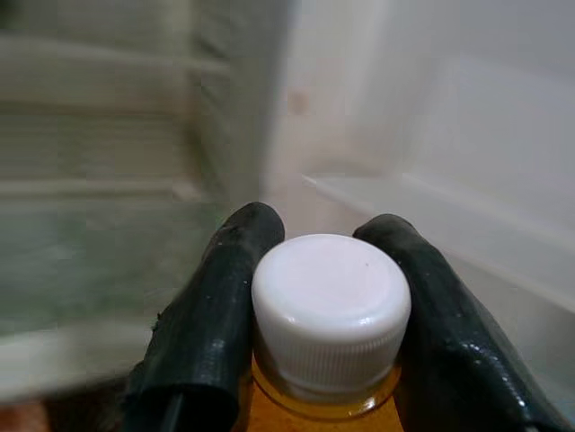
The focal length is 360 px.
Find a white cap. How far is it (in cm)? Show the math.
Pixel: (332, 301)
Edge pixels: (331, 235), (331, 401)
Span in pixels = 401 − 235 = 166 px
Real span ≈ 3.0 cm
Distance from the camera = focal length × real span / span in pixels = 360 × 3.0 / 166 = 6.5 cm
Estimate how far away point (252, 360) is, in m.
0.066
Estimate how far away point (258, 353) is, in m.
0.065
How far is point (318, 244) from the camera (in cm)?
7.2
